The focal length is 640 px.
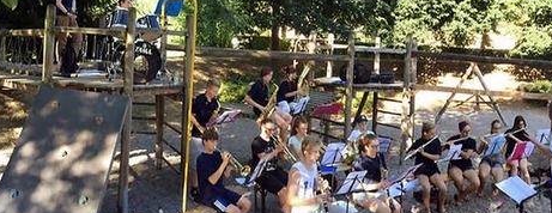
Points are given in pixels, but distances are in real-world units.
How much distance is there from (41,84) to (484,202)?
6287 mm

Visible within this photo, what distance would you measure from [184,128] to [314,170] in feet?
7.83

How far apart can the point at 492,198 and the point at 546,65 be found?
2.79 m

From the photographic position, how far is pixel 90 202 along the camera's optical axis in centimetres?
692

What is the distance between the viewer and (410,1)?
23711mm

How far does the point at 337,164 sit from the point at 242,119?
8.74 m

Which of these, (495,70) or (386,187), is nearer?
(386,187)

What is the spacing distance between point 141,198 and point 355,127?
3810 mm

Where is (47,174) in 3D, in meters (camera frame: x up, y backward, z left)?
(-0.76, -7.29, 2.57)

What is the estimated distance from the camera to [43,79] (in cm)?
794

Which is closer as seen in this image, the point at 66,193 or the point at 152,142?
the point at 66,193

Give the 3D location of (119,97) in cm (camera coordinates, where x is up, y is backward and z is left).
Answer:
(10, -739, 180)

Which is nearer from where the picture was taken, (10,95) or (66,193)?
(66,193)

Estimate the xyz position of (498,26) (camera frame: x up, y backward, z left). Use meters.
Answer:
(3.20, -25.29, -8.97)

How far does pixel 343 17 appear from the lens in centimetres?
2332

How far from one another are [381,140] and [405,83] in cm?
228

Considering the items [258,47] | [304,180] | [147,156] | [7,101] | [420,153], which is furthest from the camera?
[258,47]

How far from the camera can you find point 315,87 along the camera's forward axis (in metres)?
12.7

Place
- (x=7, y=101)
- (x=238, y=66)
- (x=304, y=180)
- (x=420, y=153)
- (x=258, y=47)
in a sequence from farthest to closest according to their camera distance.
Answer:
(x=258, y=47), (x=238, y=66), (x=7, y=101), (x=420, y=153), (x=304, y=180)

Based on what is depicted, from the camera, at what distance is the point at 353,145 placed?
9112mm

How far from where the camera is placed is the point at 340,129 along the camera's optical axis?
16083mm

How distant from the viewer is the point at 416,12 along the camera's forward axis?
77.9ft

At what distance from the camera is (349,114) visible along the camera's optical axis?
11.2 m
